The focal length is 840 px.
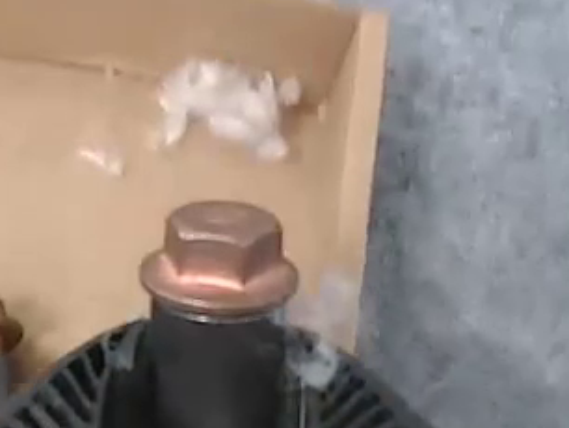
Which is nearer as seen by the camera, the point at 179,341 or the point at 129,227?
the point at 179,341

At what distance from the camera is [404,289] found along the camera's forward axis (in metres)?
0.198

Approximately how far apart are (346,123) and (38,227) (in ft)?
0.261

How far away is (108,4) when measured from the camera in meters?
0.202

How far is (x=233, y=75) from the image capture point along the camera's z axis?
212 mm

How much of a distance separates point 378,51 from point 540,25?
0.073 metres

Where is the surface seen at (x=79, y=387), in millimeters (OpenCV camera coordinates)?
(-26, 22, 107)

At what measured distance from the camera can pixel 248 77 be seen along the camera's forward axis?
0.213 m

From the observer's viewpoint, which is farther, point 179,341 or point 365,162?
point 365,162

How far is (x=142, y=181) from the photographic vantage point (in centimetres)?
20.9

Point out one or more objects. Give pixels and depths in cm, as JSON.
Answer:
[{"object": "assembled bolt", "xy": [218, 259], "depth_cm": 11.0}]

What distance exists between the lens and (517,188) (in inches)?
8.32

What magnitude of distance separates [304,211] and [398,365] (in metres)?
0.043

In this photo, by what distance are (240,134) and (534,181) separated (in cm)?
7.4

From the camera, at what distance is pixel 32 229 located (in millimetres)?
202

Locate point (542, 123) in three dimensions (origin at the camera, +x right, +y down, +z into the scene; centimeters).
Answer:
(6.6, -2.3, 22.1)

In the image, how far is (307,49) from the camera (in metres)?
0.205
